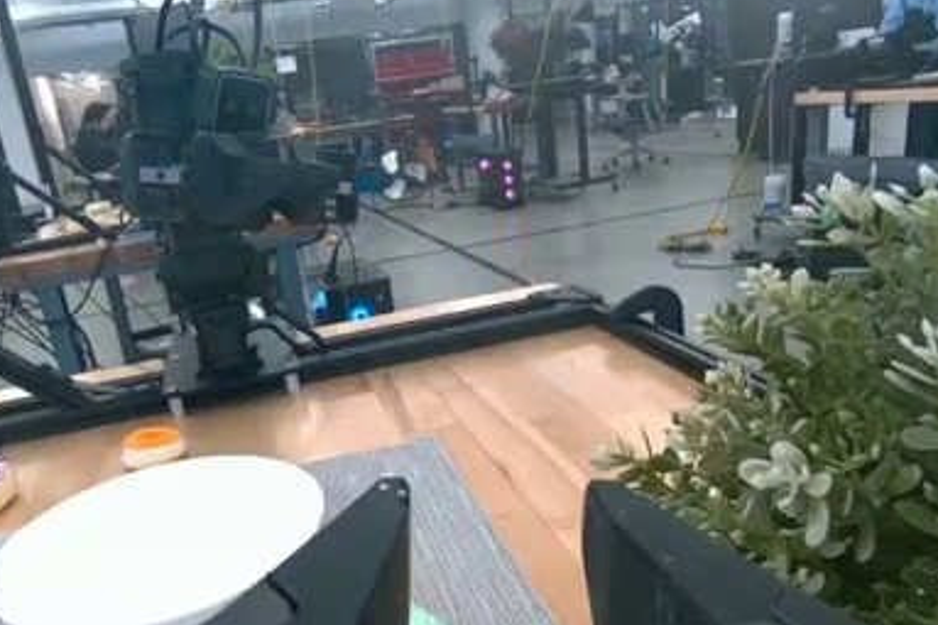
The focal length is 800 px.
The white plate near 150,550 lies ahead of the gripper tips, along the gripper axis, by 13.3 inches.
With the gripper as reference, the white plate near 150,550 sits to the left.
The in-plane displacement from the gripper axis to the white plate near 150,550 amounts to 6.9 inches left and 8.0 inches down.
